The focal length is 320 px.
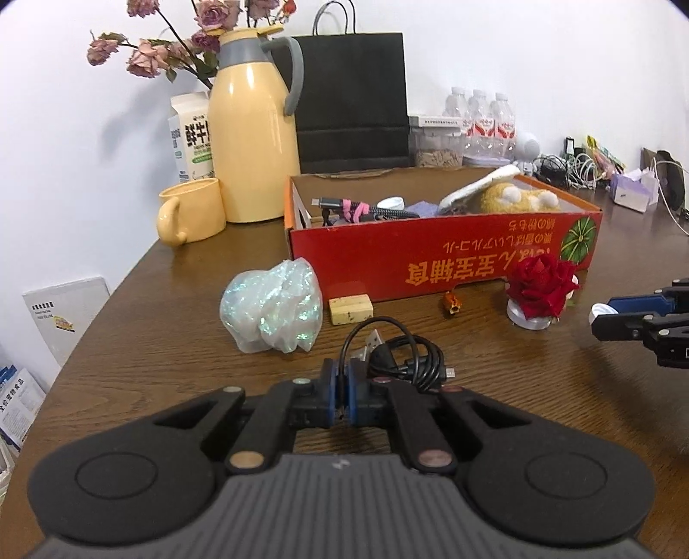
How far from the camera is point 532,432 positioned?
61mm

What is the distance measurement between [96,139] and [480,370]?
34.93 inches

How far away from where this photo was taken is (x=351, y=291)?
0.824 feet

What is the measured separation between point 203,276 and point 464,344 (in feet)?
0.891

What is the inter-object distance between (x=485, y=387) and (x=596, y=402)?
0.081 metres

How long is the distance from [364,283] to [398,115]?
17.92 inches

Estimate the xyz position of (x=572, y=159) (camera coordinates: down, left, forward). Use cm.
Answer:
(-36.4, -65.1, 68.6)

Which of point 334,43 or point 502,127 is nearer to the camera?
point 334,43

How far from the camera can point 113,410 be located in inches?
6.62

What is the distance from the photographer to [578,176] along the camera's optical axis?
0.678m

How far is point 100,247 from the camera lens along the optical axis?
2.250ft

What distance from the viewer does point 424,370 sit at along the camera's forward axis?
17.0cm

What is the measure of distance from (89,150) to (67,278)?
39.8cm

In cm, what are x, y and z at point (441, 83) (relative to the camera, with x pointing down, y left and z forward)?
(-48.2, -23.3, 62.3)

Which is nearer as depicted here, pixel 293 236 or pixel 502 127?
pixel 293 236

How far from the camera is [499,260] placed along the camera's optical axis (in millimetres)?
259

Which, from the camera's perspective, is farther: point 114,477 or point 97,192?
point 97,192

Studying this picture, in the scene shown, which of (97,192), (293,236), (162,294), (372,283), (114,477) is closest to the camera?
(114,477)

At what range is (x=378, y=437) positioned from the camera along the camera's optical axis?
0.156 meters

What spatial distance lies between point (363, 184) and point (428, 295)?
227 millimetres

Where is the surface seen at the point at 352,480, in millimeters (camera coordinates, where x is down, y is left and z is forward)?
(36, -2, 53)

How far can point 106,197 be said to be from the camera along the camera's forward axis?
2.067ft

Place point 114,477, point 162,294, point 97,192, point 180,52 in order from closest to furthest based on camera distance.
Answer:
point 114,477 → point 162,294 → point 180,52 → point 97,192
